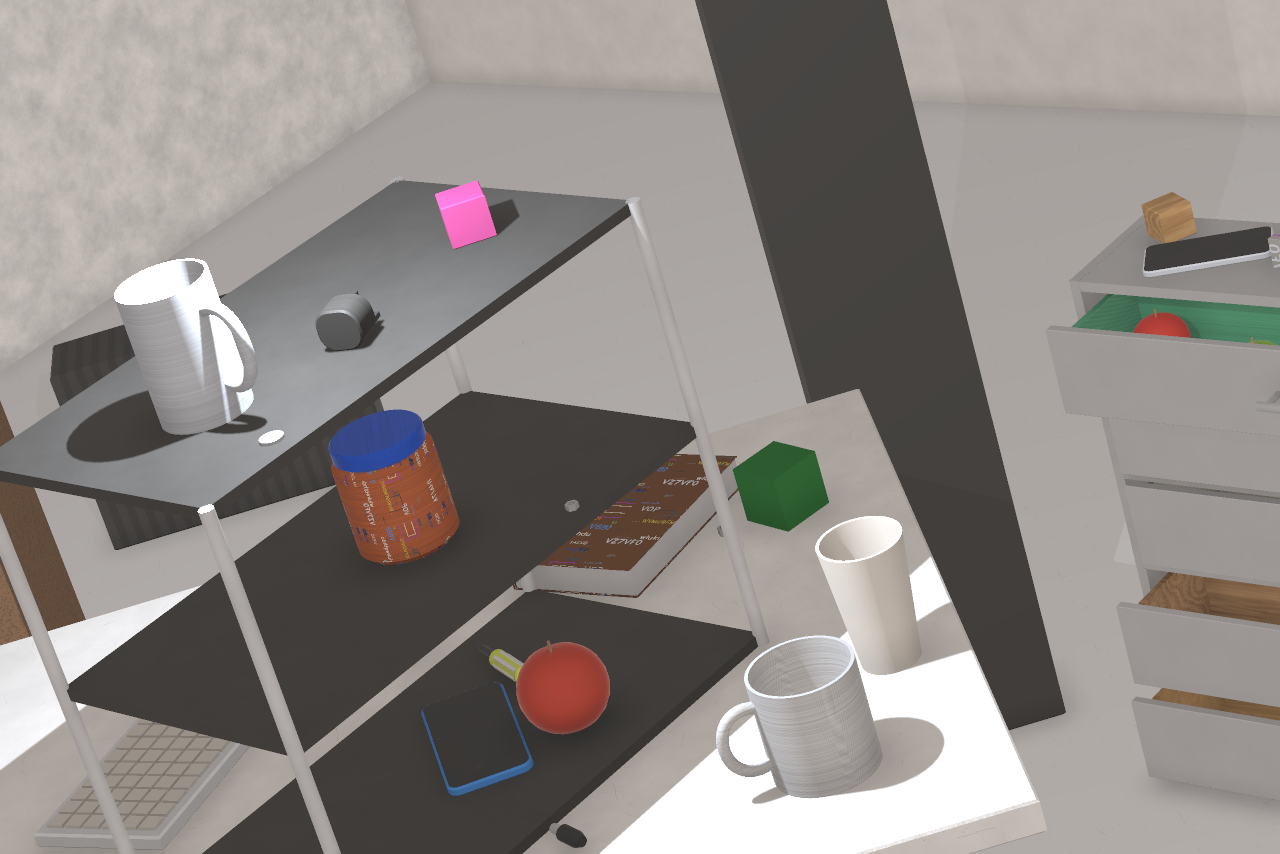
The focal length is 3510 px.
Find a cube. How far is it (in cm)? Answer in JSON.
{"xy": [465, 214], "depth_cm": 275.5}
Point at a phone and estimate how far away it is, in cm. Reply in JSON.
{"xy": [476, 739], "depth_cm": 288.3}
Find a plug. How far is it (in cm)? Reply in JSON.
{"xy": [569, 835], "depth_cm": 272.5}
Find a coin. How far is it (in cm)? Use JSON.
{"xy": [271, 437], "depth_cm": 253.6}
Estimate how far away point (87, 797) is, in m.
2.98
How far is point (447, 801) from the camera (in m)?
2.82
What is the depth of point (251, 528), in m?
5.62
